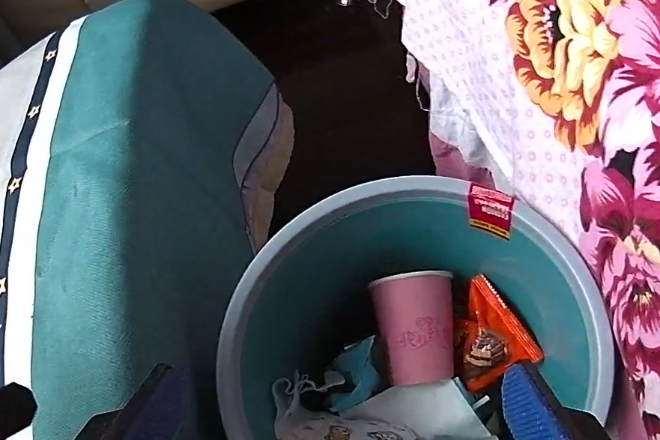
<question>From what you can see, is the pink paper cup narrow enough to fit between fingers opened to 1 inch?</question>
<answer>no</answer>
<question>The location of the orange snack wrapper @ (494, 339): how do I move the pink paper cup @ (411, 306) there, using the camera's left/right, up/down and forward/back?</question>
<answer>2.5 inches to the right / 1.0 inches down / 0.5 inches back</answer>
